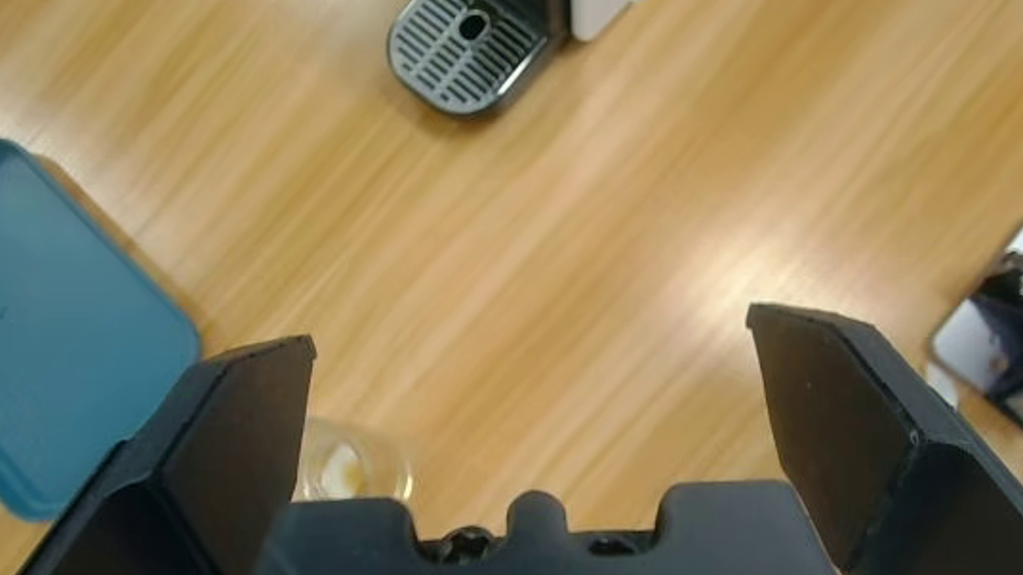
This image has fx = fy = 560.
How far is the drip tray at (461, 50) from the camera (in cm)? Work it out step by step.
Actual size ≈ 8.3 cm
Edges: (407, 9), (513, 89)
Apparent size = √((513 - 407)² + (89 - 9)²) = 133 px
Depth = focal length × actual size / apparent size = 560 × 8.3 / 133 = 34.9 cm
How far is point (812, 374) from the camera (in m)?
0.100
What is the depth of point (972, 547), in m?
0.071
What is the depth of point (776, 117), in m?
0.346
